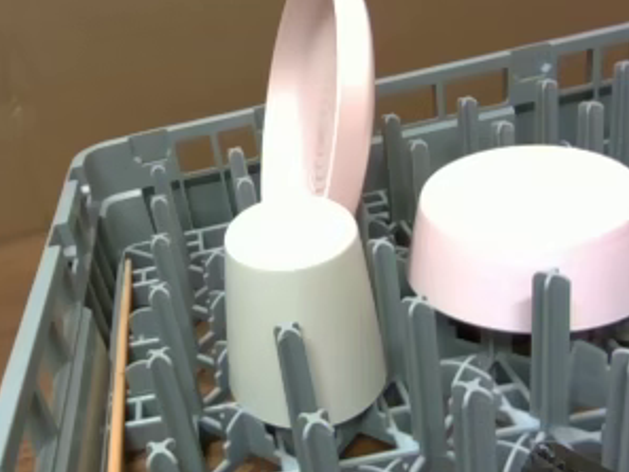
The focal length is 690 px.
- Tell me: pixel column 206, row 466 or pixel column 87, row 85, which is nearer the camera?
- Pixel column 206, row 466 is closer to the camera.
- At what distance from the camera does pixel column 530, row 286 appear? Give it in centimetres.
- I'd estimate 32.0 cm.
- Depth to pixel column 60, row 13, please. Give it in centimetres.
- It's 52.9 cm away.
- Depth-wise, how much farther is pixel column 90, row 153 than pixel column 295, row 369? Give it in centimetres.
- Something like 19.7 cm.
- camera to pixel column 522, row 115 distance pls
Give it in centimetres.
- 53.8 cm or so.
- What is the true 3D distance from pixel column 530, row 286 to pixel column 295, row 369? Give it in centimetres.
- About 11.2 cm apart.
